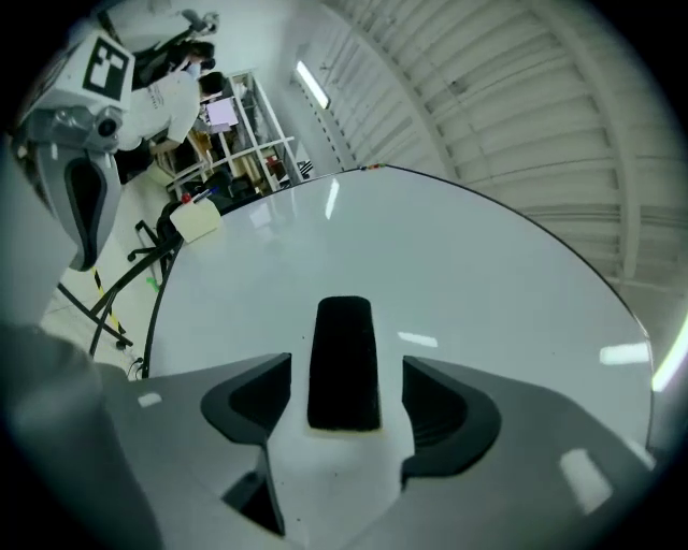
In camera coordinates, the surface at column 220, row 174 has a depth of 0.927 m.
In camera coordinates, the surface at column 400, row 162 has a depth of 1.900 m.
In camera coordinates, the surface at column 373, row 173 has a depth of 0.594 m.
